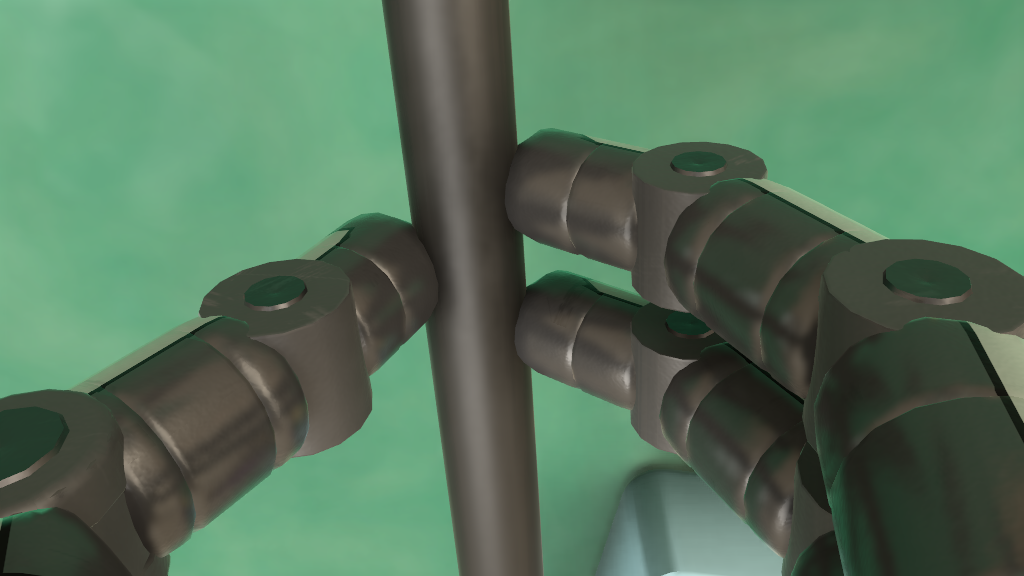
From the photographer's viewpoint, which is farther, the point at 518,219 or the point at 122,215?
the point at 122,215

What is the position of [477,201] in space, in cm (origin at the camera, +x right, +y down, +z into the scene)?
(-0.5, -1.2, 11.5)

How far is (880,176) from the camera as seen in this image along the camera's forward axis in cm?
19.7

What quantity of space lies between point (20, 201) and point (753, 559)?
0.19 metres

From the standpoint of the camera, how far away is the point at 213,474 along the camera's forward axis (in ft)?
0.29

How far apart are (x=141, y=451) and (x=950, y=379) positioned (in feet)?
0.24

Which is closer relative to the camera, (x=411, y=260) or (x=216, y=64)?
(x=411, y=260)

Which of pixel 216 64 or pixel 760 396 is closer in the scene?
pixel 760 396

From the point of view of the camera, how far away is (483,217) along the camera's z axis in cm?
11.6

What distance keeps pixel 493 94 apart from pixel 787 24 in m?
0.10

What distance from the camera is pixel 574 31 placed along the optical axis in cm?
17.9

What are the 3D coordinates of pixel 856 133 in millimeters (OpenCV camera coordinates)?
(77, -35, 192)

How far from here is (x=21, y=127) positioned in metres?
0.19

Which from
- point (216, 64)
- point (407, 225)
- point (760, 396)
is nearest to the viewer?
point (760, 396)

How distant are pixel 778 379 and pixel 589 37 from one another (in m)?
0.11

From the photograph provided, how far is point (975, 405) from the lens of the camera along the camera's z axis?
0.199 ft

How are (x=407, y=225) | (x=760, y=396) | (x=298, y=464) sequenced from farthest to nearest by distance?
(x=298, y=464)
(x=407, y=225)
(x=760, y=396)

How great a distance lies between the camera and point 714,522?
22.1 centimetres

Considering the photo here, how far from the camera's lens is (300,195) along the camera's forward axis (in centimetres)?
19.7

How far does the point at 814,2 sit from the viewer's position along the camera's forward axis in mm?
177

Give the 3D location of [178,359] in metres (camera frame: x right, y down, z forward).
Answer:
(-0.036, 0.008, 0.093)

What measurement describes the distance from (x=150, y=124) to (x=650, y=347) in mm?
130
